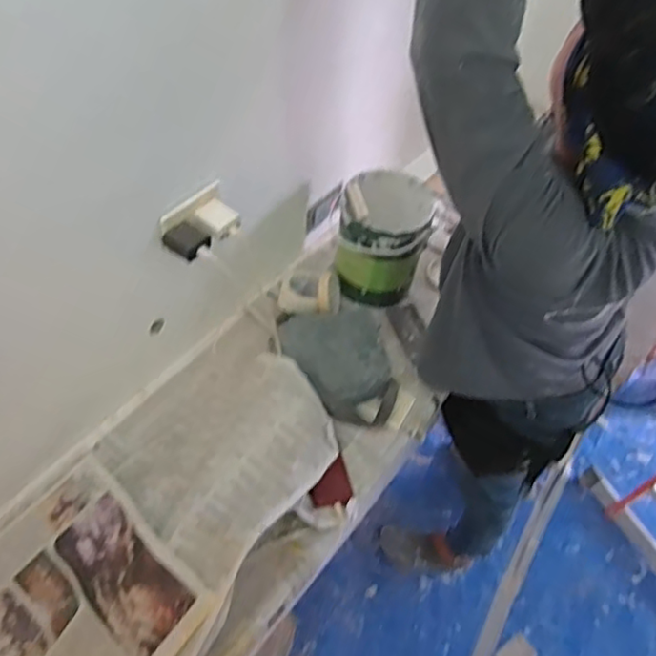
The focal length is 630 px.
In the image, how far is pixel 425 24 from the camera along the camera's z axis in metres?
0.545

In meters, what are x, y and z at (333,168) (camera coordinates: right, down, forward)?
(0.010, -0.317, 1.248)

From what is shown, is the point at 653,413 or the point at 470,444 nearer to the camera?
the point at 470,444

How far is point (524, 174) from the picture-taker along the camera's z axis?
628 millimetres

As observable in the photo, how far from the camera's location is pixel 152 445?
105.6cm

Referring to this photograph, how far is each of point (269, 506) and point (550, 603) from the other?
132.0 cm

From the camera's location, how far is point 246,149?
1033 millimetres

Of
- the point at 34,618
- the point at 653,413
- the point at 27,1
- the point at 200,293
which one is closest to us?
the point at 27,1

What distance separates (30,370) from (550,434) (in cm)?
88.9

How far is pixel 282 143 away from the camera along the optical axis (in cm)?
109.9

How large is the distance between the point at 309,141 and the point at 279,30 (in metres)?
0.239

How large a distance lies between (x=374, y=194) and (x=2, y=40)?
2.297ft

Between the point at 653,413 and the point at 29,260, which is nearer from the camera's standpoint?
the point at 29,260

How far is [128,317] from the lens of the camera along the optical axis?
1020 mm

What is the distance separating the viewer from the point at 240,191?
3.507 ft

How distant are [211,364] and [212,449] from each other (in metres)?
0.205

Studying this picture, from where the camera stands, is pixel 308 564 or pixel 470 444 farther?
pixel 470 444

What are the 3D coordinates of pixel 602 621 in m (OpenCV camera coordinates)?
(0.786, 0.840, 1.803)

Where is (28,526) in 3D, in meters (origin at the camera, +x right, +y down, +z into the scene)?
(-0.443, 0.294, 0.929)

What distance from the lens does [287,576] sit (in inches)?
37.23

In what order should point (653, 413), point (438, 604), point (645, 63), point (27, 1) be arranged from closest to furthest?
1. point (645, 63)
2. point (27, 1)
3. point (438, 604)
4. point (653, 413)

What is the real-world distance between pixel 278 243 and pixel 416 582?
1.111m

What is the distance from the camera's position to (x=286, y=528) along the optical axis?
97.8cm
